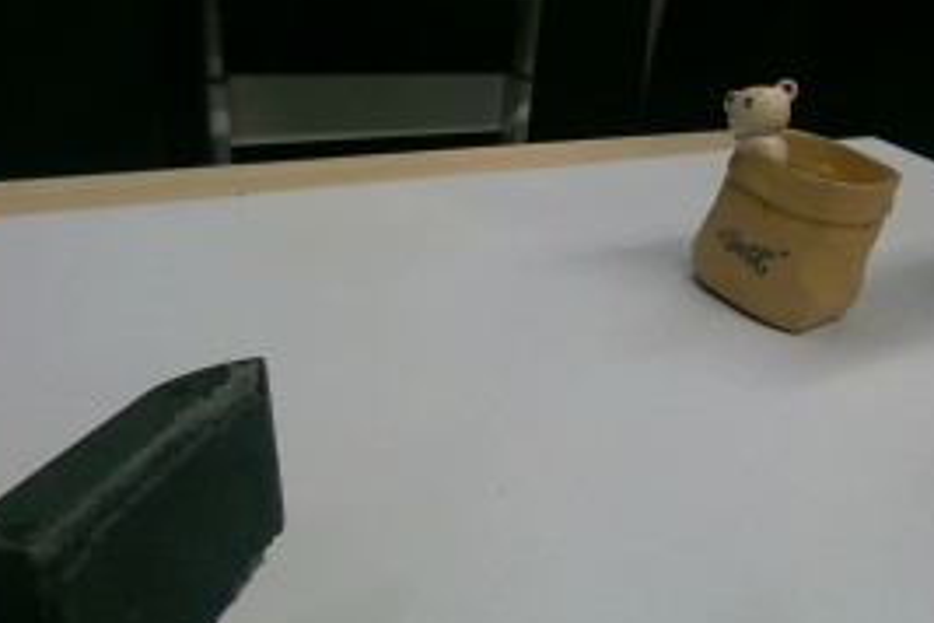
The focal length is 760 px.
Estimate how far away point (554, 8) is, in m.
2.129
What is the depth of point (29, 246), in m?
0.310
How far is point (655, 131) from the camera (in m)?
1.815
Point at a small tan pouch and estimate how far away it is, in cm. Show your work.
Position in the image: (785, 239)
Edge pixels: (718, 194), (865, 260)
Span in the image = √((865 − 718)² + (260 − 194)²) = 161 px
Real span ≈ 7.5 cm
Distance = focal length × real span ÷ span in the image = 760 × 7.5 ÷ 161 = 35.4 cm
